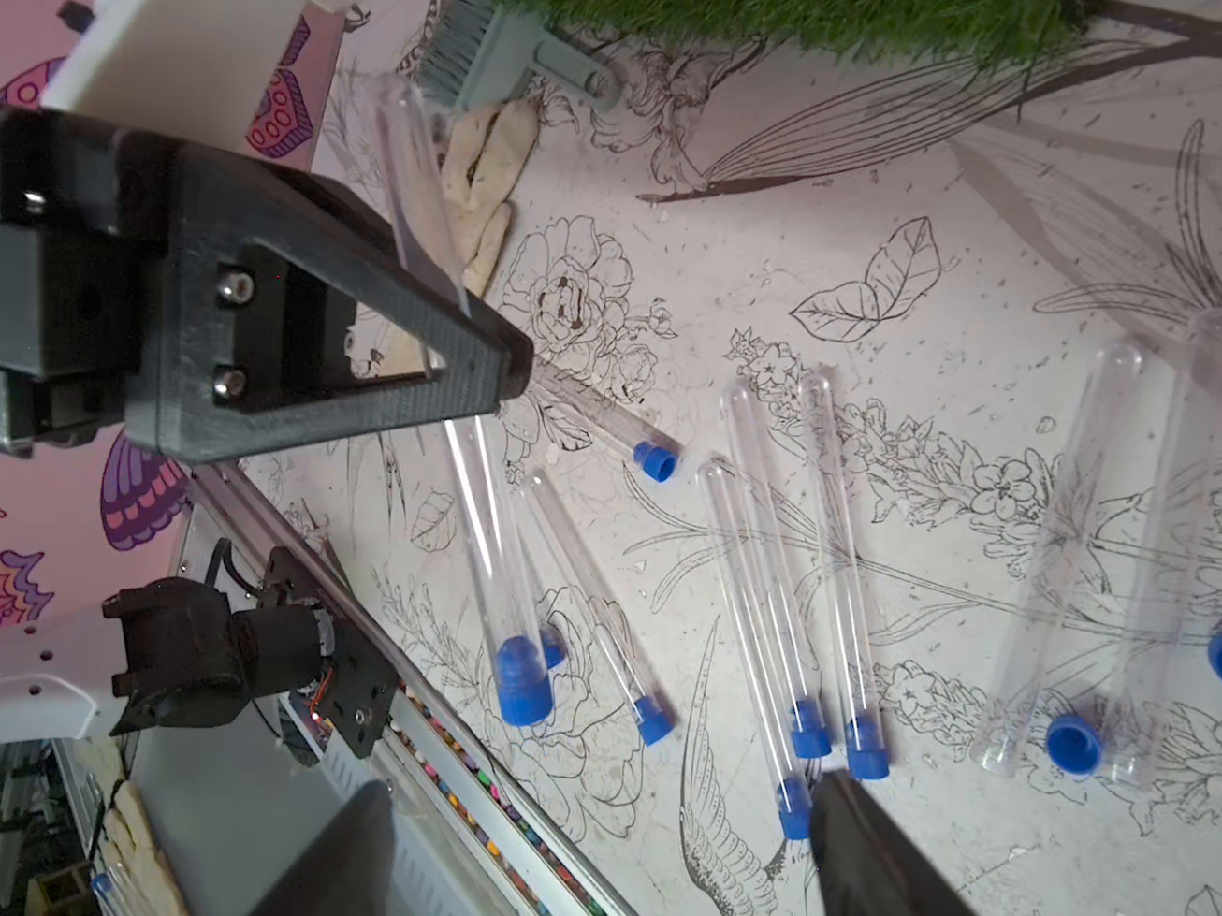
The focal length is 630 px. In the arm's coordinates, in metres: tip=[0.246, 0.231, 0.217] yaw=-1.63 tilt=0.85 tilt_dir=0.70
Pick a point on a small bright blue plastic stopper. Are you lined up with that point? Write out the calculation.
Small bright blue plastic stopper: at (810, 737)
Spot straight below the gripper: (919, 643)
Gap right in the image: about -0.041 m
Gap up in the image: about -0.039 m
Image right, in the arm's axes = (cos(yaw), sin(yaw)) = (cos(-1.63), sin(-1.63)) = (-0.059, -0.998)
Image up, in the arm's axes = (-sin(yaw), cos(yaw)) = (0.998, -0.059)
Move = gap right * image right + gap up * image up = -0.041 * (-0.059, -0.998) + (-0.039) * (0.998, -0.059) = (-0.037, 0.043) m
Goal = tip + move = (0.246, 0.231) + (-0.037, 0.043) = (0.209, 0.274) m
Length of the move = sqrt((-0.037)^2 + 0.043^2) = 0.057 m
Lined up (within 0.02 m)? 0.057 >= 0.02, so no
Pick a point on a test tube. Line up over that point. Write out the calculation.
Test tube: at (560, 538)
Spot straight below the gripper: (919, 643)
Gap right in the image: about -0.191 m
Gap up in the image: about 0.038 m
Image right, in the arm's axes = (cos(yaw), sin(yaw)) = (cos(-1.63), sin(-1.63)) = (-0.059, -0.998)
Image up, in the arm's axes = (-sin(yaw), cos(yaw)) = (0.998, -0.059)
Move = gap right * image right + gap up * image up = -0.191 * (-0.059, -0.998) + 0.038 * (0.998, -0.059) = (0.049, 0.188) m
Goal = tip + move = (0.246, 0.231) + (0.049, 0.188) = (0.295, 0.419) m
Length of the move = sqrt(0.049^2 + 0.188^2) = 0.194 m
Lined up before the move (within 0.02 m)? 0.194 >= 0.02, so no
